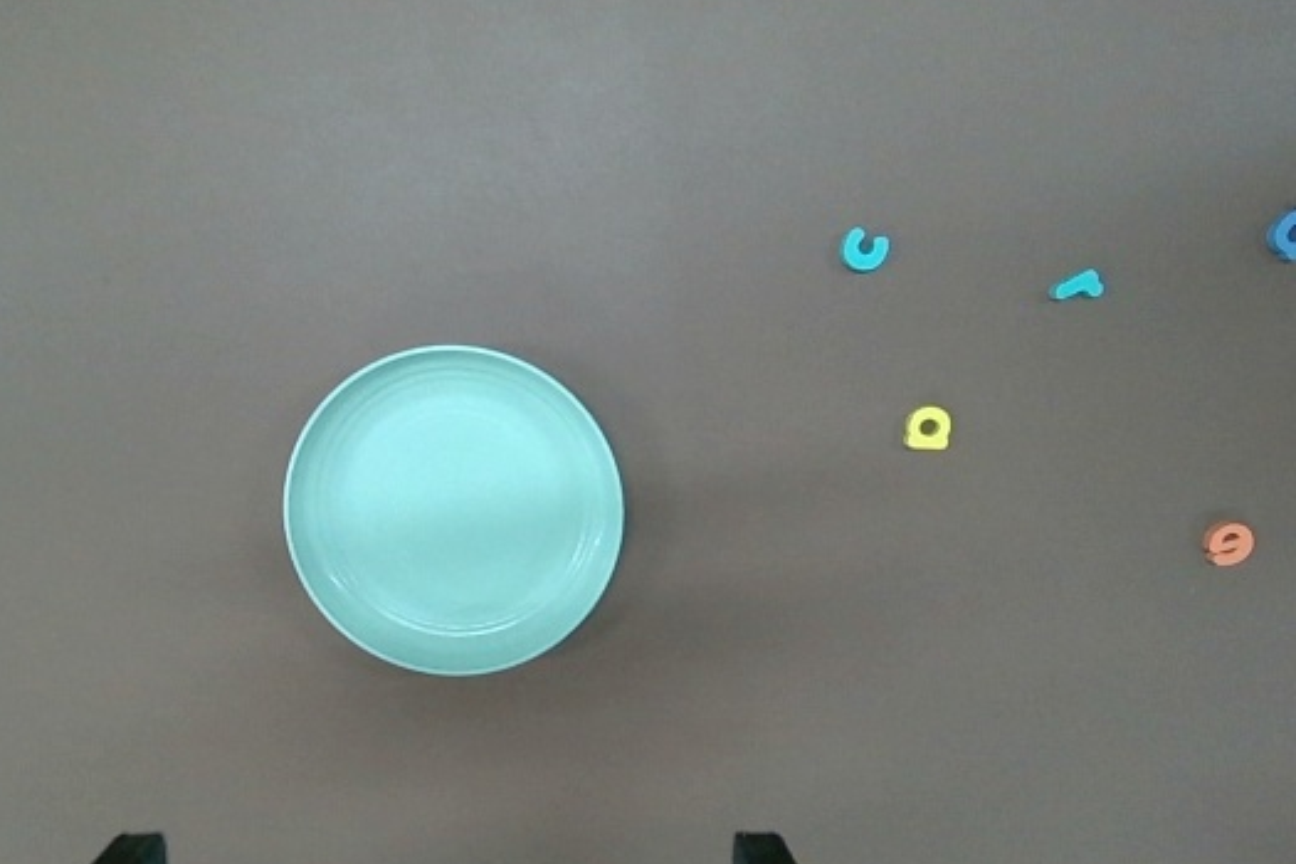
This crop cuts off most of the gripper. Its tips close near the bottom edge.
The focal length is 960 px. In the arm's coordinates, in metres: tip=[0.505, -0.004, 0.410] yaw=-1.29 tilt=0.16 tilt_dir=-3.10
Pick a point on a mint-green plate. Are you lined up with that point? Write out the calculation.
Mint-green plate: pixel (452, 482)
Going straight down, the gripper lands at: (522, 428)
Error right in the image ≈ -0.041 m
Error up in the image ≈ -0.032 m
Image right, in the arm's axes = (cos(yaw), sin(yaw)) = (cos(-1.29), sin(-1.29)) = (0.277, -0.961)
Image up, in the arm's axes = (-sin(yaw), cos(yaw)) = (0.961, 0.277)
Move = error right · image right + error up · image up = -0.041 · (0.277, -0.961) + (-0.032) · (0.961, 0.277) = (-0.042, 0.031) m
New position = tip + move = (0.505, -0.004) + (-0.042, 0.031) = (0.463, 0.027) m
Distance to move = √((-0.042)² + 0.031²) = 0.052 m
Lined up (within 0.02 m)? 0.052 ≥ 0.02, so no
